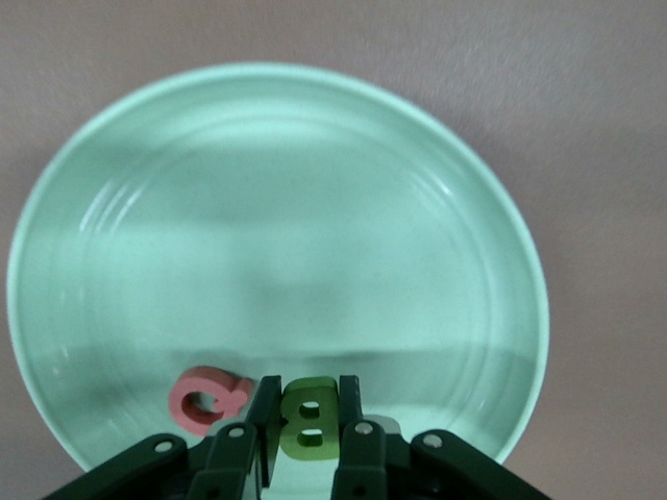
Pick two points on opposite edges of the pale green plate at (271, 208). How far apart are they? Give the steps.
Real size ≈ 18.4 cm
Edge pixels: (9, 269), (539, 261)
Size in pixels = √((539 - 9)² + (269 - 261)²) = 530 px
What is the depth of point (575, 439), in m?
0.180
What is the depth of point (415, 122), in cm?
12.4
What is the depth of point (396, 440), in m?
0.120
